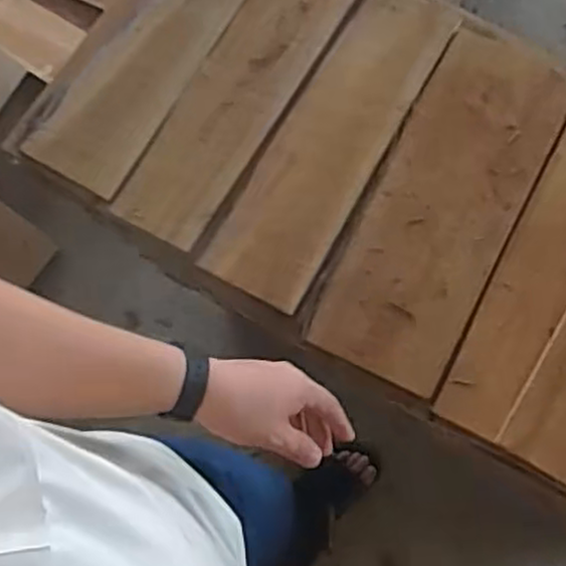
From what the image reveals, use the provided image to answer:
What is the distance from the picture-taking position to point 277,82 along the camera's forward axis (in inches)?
42.60

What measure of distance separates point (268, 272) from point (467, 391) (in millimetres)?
303

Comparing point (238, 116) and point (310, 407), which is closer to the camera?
point (310, 407)

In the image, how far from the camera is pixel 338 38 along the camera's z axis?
3.519 ft

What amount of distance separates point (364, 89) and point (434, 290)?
309 mm

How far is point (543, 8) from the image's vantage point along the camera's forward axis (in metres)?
1.618

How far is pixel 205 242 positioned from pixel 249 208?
77 millimetres

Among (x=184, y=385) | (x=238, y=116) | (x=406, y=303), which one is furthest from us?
(x=238, y=116)

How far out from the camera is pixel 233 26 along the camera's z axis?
1.115 m

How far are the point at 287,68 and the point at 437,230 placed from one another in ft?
1.101

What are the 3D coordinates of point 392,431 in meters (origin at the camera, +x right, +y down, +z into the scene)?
(0.212, 0.281, 1.392)

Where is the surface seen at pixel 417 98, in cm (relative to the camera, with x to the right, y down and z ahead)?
(19.2, -26.1, 103.0)

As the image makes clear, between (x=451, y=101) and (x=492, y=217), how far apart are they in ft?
0.582

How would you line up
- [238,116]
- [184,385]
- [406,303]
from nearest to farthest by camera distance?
1. [184,385]
2. [406,303]
3. [238,116]

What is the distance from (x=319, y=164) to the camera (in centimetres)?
102.7

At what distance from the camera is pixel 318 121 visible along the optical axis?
1046 millimetres

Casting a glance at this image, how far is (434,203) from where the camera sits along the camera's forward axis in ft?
3.236

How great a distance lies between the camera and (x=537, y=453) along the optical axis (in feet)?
2.897

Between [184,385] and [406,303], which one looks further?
[406,303]

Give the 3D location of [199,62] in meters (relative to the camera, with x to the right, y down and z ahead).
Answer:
(-0.120, -0.327, 1.107)

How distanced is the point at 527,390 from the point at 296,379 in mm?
444

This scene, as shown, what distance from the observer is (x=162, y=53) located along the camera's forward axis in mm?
1123

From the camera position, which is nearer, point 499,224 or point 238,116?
point 499,224
